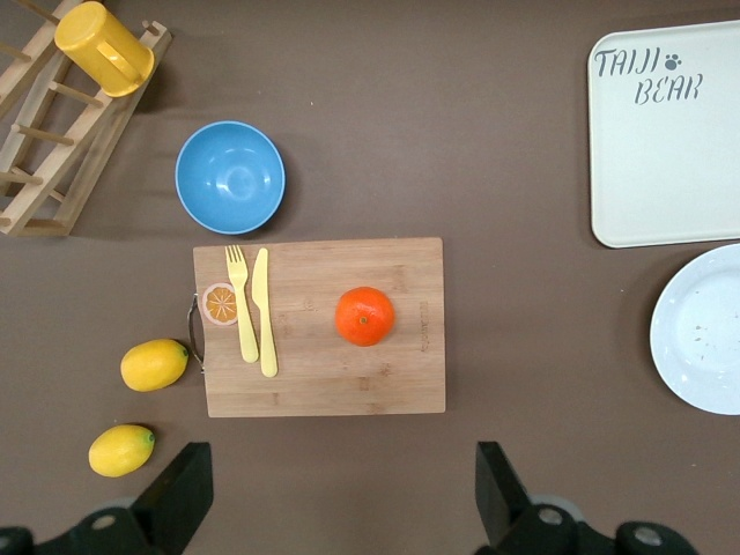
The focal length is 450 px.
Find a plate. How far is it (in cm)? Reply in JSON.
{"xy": [695, 328], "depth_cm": 59.2}
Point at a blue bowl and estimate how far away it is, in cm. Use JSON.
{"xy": [229, 172], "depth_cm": 57.7}
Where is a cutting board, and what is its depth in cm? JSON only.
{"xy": [327, 376], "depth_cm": 60.6}
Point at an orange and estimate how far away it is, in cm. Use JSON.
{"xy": [365, 315], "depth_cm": 53.6}
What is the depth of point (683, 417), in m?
0.611
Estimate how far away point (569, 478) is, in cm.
62.6
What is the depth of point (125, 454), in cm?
59.2
